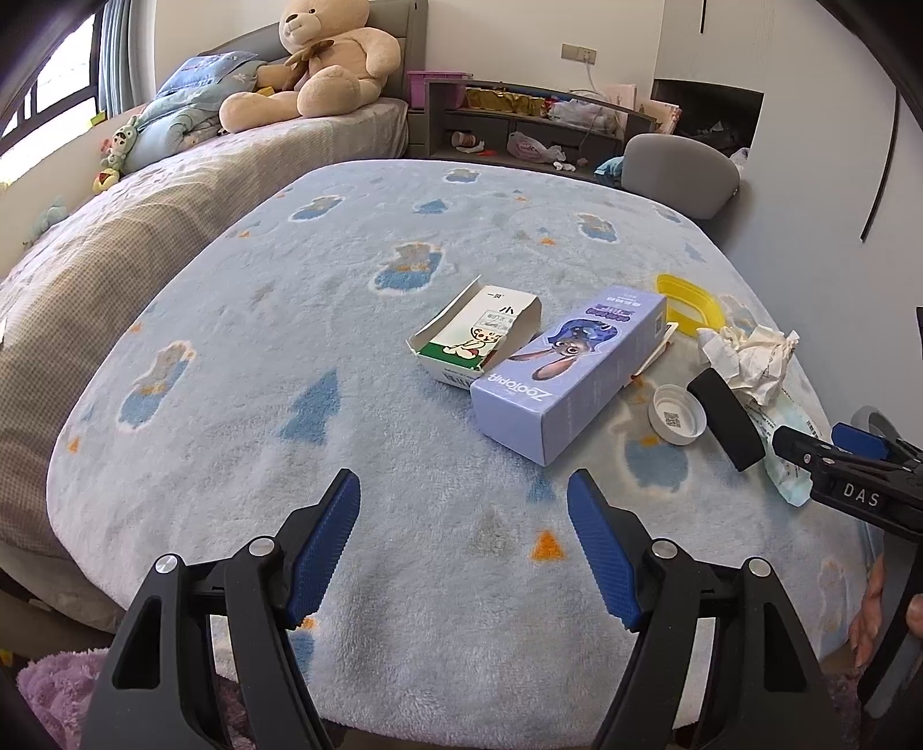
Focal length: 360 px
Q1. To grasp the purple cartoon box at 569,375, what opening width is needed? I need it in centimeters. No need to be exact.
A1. 5 cm

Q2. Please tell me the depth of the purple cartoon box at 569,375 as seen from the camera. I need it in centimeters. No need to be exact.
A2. Approximately 16 cm.

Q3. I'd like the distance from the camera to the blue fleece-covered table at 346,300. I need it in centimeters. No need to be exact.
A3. Roughly 25 cm from the viewpoint.

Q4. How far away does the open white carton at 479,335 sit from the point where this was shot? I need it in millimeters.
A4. Looks like 187 mm.

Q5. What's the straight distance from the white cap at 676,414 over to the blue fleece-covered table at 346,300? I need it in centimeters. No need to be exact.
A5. My estimate is 24 cm.

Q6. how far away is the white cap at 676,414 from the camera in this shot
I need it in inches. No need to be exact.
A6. It's about 8 in away.

